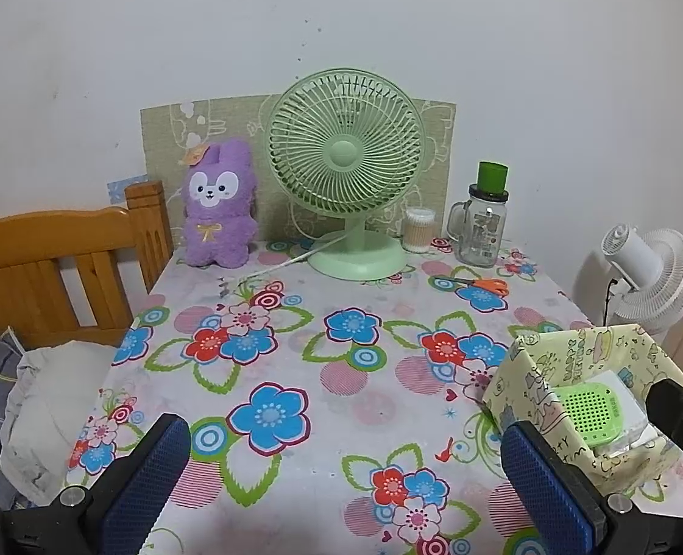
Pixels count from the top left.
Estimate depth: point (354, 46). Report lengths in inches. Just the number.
22.9
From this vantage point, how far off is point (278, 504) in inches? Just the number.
10.6
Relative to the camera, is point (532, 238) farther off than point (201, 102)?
Yes.
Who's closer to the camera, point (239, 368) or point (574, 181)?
point (239, 368)
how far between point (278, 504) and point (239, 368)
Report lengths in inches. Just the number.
7.2
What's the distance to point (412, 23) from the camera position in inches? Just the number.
22.3
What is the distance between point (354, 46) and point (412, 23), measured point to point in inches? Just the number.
4.7
